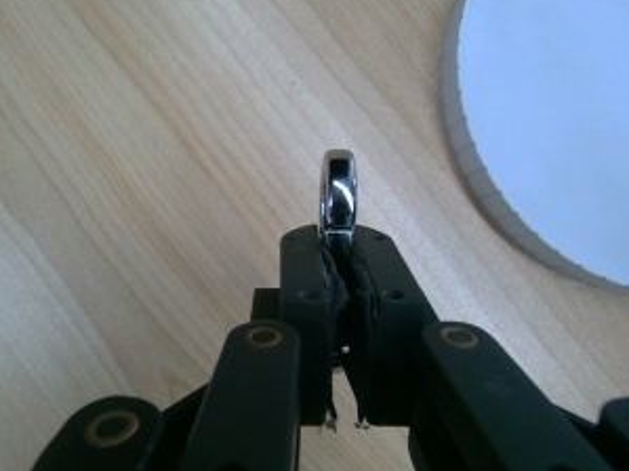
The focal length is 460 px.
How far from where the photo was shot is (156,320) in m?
0.17

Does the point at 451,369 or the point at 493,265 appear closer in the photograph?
the point at 451,369

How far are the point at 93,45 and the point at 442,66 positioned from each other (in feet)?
0.45

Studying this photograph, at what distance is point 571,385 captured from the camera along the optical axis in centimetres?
18.2

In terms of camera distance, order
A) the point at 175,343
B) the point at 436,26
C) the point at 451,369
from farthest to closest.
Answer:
the point at 436,26, the point at 175,343, the point at 451,369

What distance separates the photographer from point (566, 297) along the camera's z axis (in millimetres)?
185

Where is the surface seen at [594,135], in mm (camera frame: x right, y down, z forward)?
(106, -38, 178)

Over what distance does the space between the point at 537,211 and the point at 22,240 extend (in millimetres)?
191

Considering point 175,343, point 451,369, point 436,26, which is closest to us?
point 451,369

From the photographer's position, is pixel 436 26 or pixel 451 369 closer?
pixel 451 369

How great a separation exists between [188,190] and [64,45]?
0.247ft

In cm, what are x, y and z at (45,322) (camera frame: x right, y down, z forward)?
(-9.9, 3.2, 16.3)

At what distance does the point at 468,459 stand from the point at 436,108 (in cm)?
15.4

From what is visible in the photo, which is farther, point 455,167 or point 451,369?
point 455,167

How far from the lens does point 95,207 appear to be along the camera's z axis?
0.17 meters

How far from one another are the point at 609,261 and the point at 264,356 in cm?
15.7

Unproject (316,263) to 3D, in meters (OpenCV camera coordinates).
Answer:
(0.000, 0.006, 0.091)

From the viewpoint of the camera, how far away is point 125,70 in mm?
174

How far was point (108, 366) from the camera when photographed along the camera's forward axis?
0.539ft

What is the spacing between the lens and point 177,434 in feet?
0.20

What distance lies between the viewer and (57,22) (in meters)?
0.17

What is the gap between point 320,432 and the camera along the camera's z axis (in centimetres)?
17.0

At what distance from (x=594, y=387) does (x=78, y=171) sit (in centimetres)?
21.6
